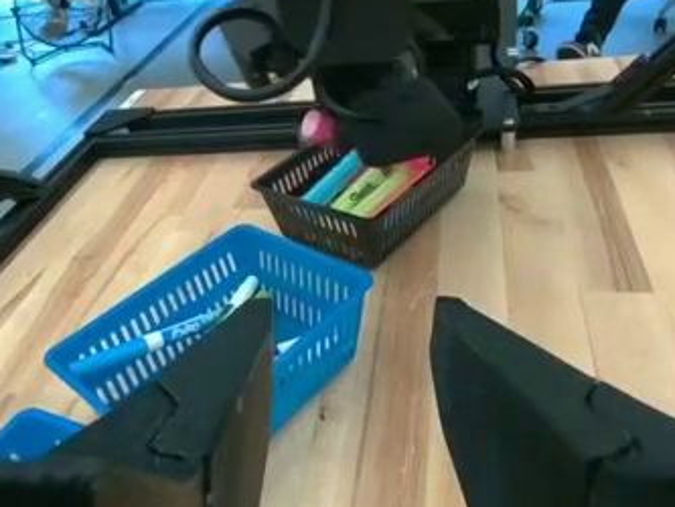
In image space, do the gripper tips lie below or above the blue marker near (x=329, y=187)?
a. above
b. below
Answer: b
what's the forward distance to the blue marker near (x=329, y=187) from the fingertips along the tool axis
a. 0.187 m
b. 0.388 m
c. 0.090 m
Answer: b
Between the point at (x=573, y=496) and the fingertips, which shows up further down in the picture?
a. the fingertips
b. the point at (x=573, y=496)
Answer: b
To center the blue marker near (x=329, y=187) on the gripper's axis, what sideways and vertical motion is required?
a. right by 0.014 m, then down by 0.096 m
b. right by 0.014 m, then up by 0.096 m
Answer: a
